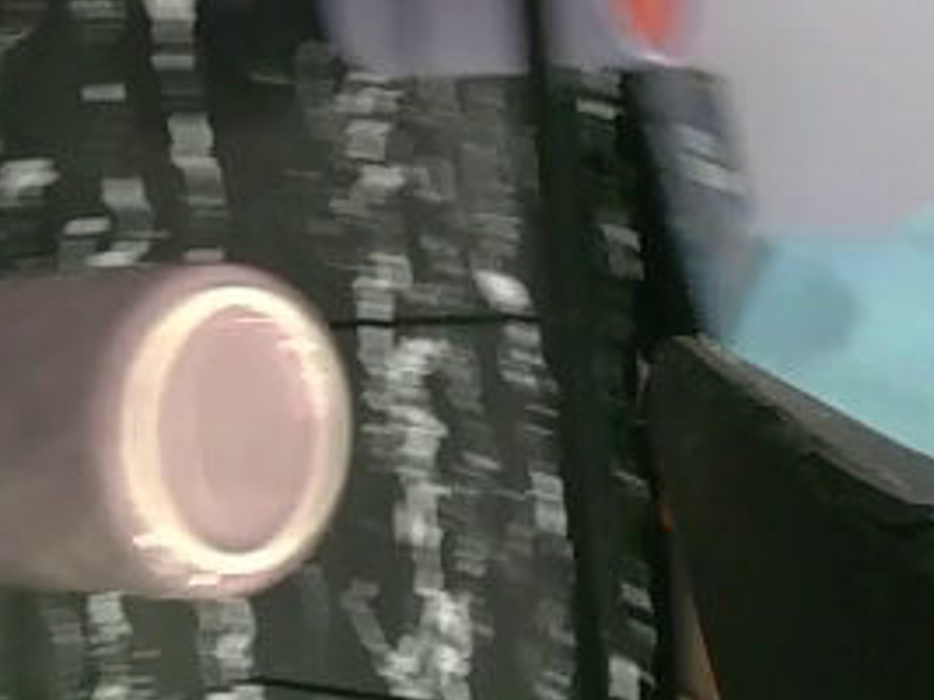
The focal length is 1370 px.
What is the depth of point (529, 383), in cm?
65.3
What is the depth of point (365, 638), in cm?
54.1
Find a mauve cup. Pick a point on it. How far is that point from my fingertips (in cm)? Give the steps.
Where the fingertips would meet: pixel (260, 358), depth ~ 14.9 cm
Mauve cup: pixel (106, 428), depth ~ 31.1 cm
Forward = object depth - fingertip depth = 31.1 - 14.9 = 16.2 cm
Right of the fingertips ~ -3.7 cm
Down from the fingertips ~ 3.7 cm
Total distance = sqrt(forward**2 + right**2 + down**2) = sqrt(16.2**2 + (-3.7)**2 + 3.7**2) = 17.0 cm
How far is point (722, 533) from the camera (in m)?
0.128
